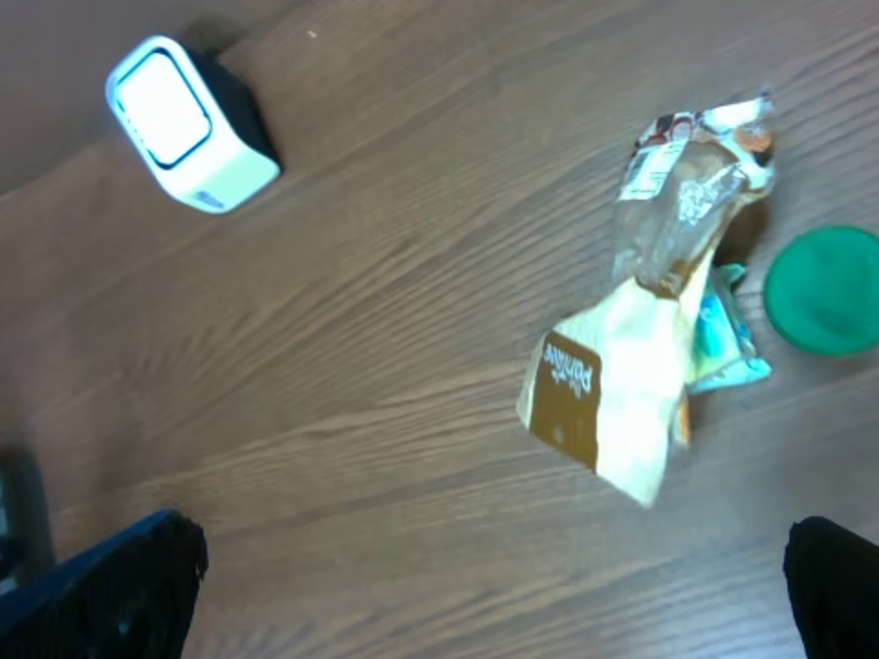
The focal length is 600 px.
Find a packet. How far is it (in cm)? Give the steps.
Pixel: (614, 367)
Opposite edges: (582, 462), (765, 93)
Size in the image = sqrt((765 - 582)^2 + (462 - 93)^2) = 412 px
Physical size: about 22.5 cm
Depth = focal length * physical size / size in the image = 600 * 22.5 / 412 = 32.8 cm
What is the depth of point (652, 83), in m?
0.416
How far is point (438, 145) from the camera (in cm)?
48.1
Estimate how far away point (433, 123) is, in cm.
48.4
